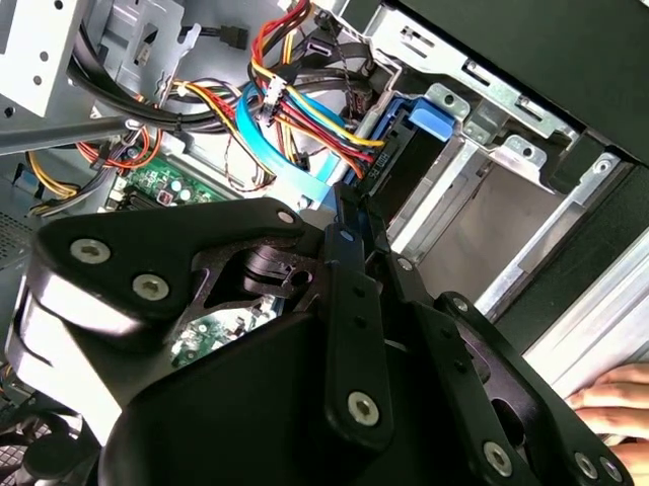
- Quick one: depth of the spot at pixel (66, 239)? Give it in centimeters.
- 7.0 centimeters
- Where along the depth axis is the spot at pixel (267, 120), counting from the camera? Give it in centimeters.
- 15.8 centimeters
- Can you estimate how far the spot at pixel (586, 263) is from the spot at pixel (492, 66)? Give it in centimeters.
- 8.0 centimeters
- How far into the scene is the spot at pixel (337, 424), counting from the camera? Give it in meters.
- 0.061 meters
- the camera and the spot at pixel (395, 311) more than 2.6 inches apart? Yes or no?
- yes
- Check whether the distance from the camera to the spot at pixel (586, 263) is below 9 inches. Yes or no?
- yes
